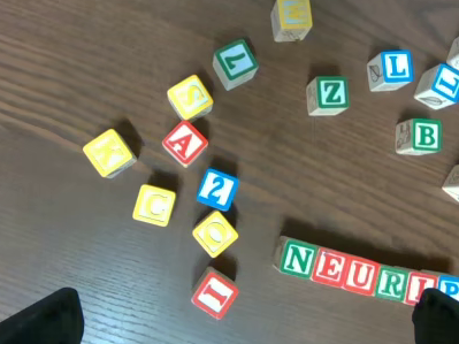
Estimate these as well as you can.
EE-frame delta to the blue-lettered cube at pixel (x=389, y=67):
135 mm to the right / 12 mm up / 290 mm forward
